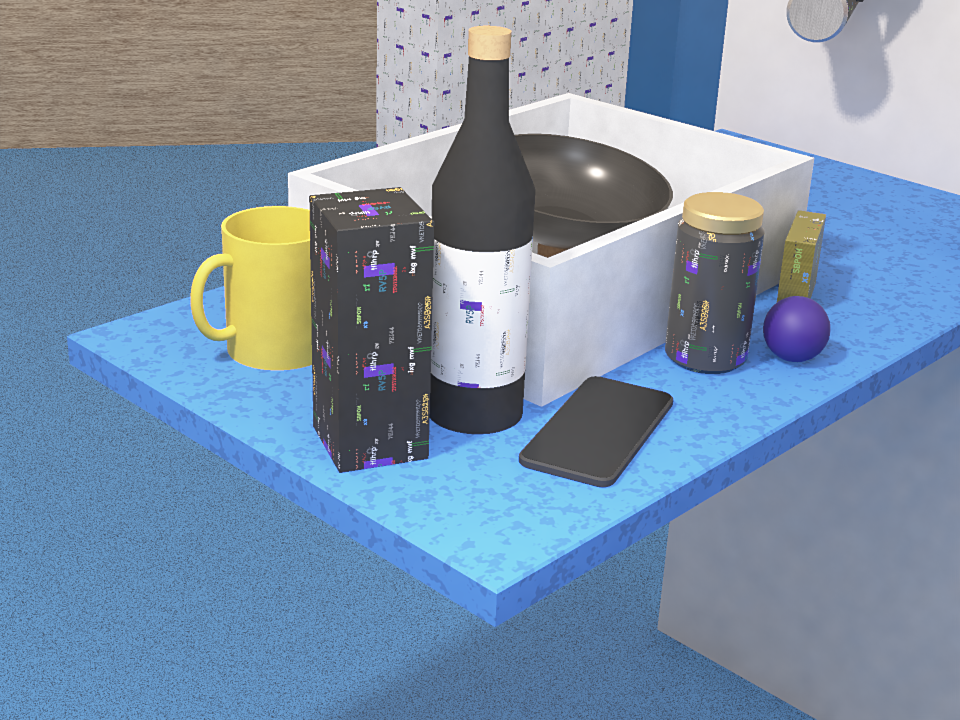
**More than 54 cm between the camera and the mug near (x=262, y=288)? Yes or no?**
Yes.

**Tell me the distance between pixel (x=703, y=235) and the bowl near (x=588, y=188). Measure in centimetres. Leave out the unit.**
27

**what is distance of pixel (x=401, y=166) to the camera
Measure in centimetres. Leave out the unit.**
134

